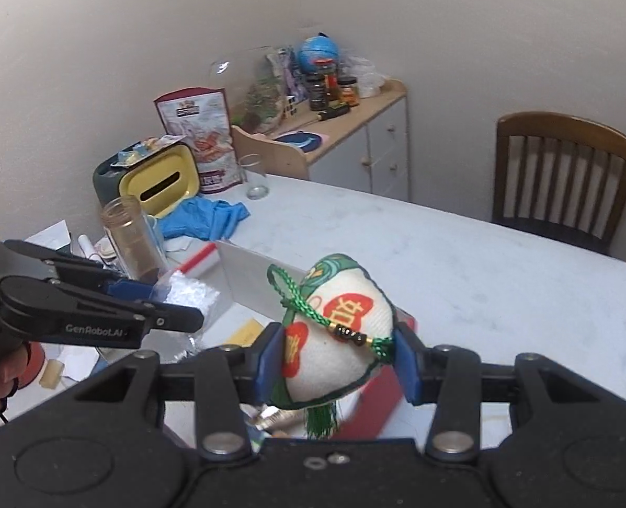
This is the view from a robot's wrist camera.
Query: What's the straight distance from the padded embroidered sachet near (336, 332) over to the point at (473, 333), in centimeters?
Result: 37.1 cm
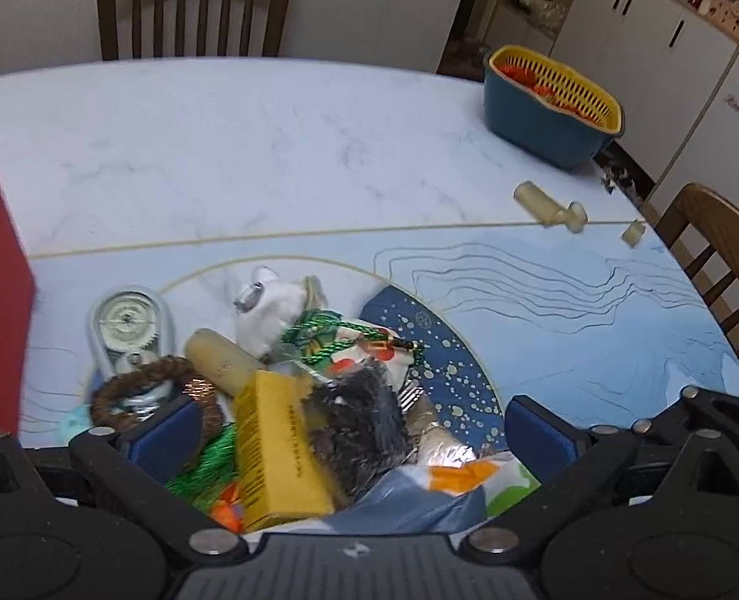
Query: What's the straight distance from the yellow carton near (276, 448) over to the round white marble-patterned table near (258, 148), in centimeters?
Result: 28.2 cm
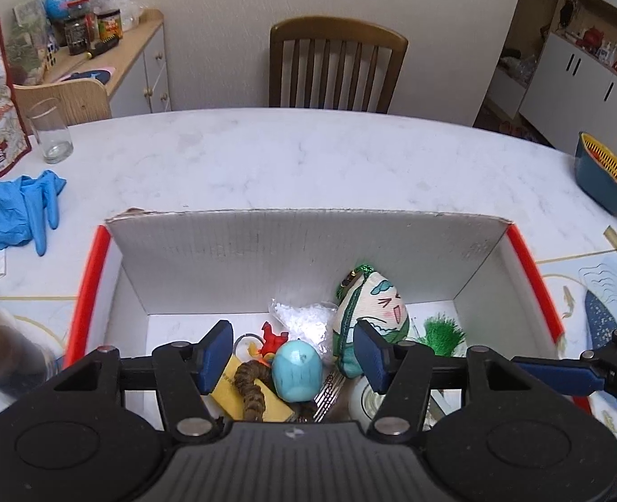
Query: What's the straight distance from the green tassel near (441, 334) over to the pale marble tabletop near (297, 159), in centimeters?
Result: 25.9 cm
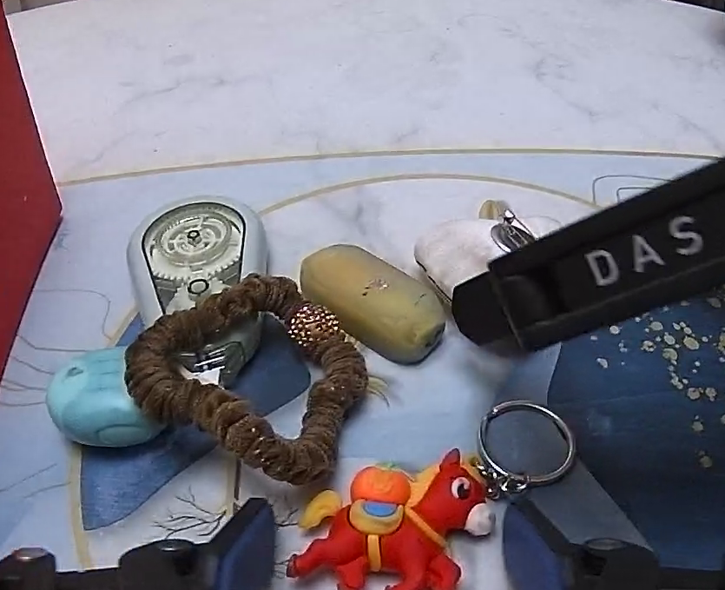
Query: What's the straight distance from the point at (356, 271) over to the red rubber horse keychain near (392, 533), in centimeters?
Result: 8.9 cm
